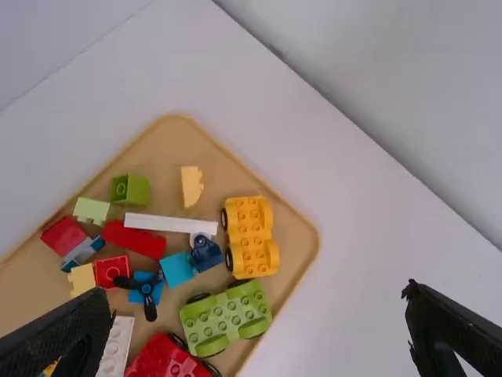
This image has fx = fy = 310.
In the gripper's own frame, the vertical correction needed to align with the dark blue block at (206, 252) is 5.3 inches down.
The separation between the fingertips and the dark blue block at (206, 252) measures 9.9 inches.
